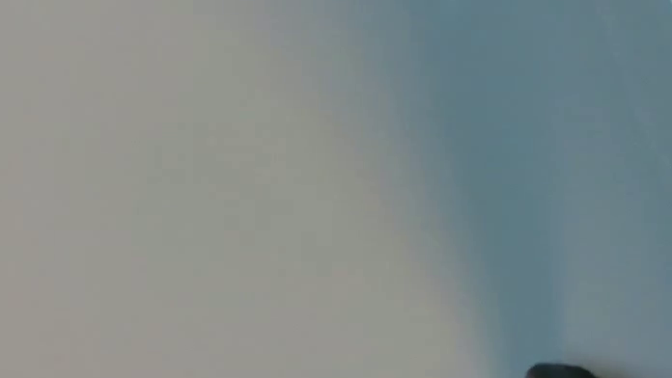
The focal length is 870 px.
Operator: Compare point (126, 193) with point (325, 42): which one is closer to the camera? Tell me briefly.
Robot: It looks like point (325, 42) is nearer.
Operator: Please report the distance between the lens and point (177, 115). A rough figure will do. Tell me briefly.
Robot: It's 0.15 m away.
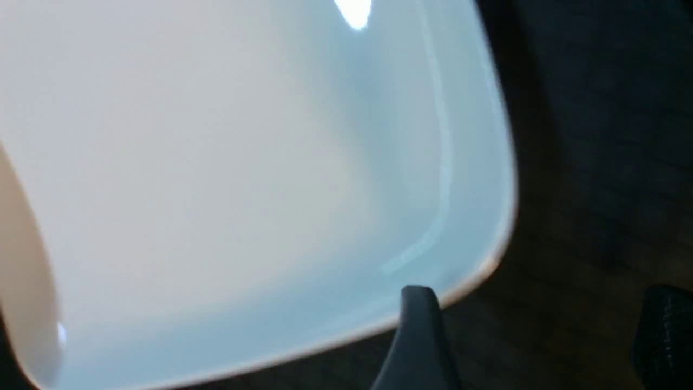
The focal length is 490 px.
Operator: Compare point (607, 194) with point (429, 262): which one is closer to the camera? Tell me briefly.
Robot: It looks like point (607, 194) is nearer.
Operator: Please report the distance between the lens and point (146, 59). A rough figure will do. Tell me briefly.
Robot: It's 0.20 m away.
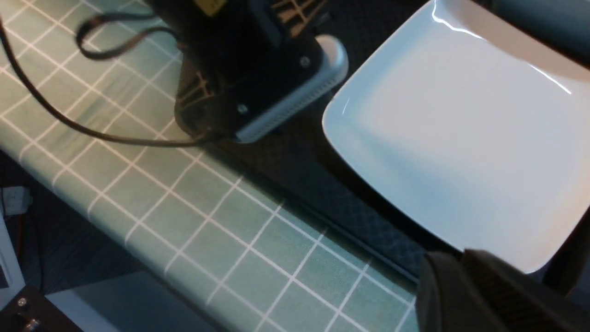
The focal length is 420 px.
Operator: Compare point (276, 72) with point (377, 226): which one is closer to the camera? Tell me briefly.
Robot: It looks like point (276, 72) is nearer.
Operator: Please report the distance between the lens and point (295, 266). A rough figure will do. Tell me briefly.
Robot: It's 0.37 m away.
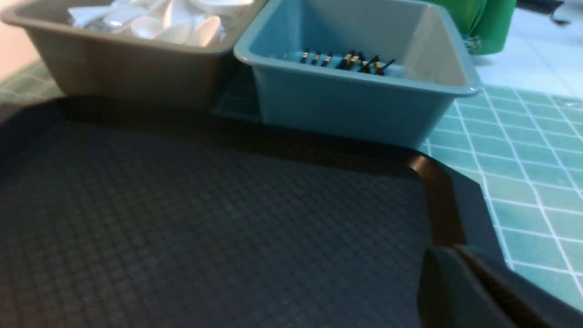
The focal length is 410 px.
Operator: Compare point (70, 43) with point (117, 201): which one is closer to the camera? Tell me briefly.
Robot: It looks like point (117, 201) is nearer.
Operator: Please report the distance between the lens and point (304, 155). A rough figure will do. Tell me briefly.
Robot: It's 0.40 m away.
